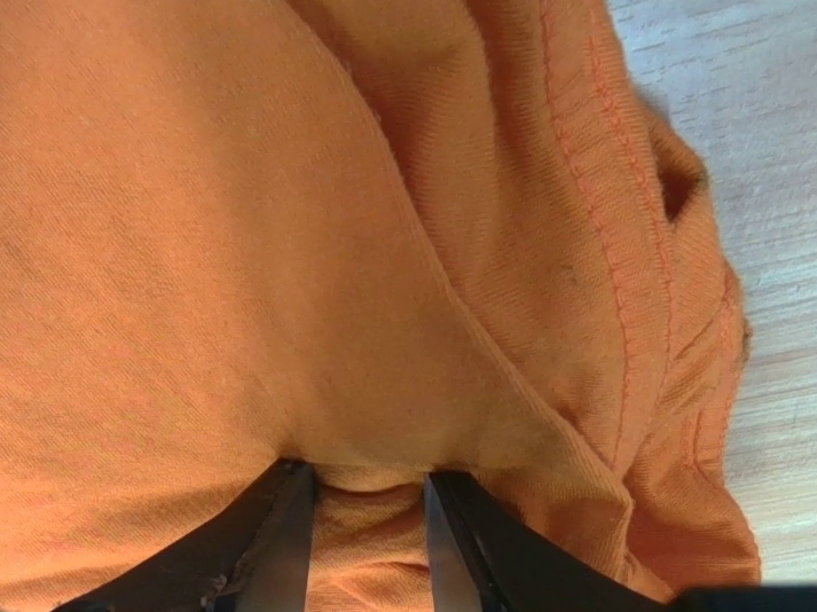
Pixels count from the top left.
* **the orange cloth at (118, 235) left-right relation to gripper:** left
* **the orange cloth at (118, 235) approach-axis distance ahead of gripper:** 0.4in
